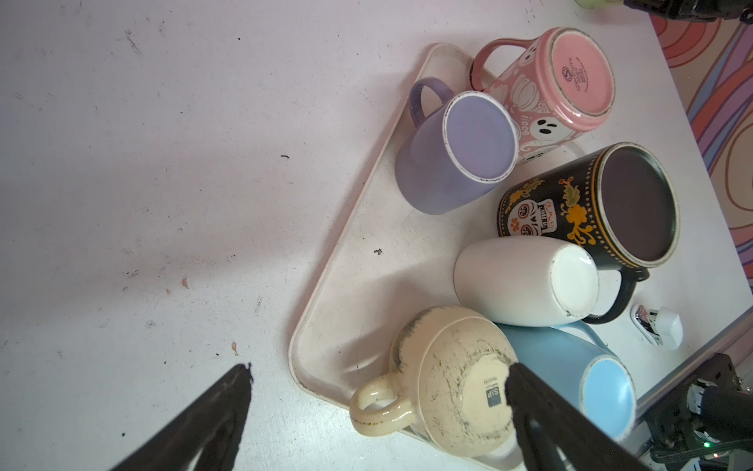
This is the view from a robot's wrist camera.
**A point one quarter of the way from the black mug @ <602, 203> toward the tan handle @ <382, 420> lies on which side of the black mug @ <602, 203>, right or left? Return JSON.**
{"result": "left"}

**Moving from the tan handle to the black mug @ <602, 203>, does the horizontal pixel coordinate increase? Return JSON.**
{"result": "yes"}

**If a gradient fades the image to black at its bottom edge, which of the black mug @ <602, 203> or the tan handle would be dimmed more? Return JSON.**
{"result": "the tan handle"}

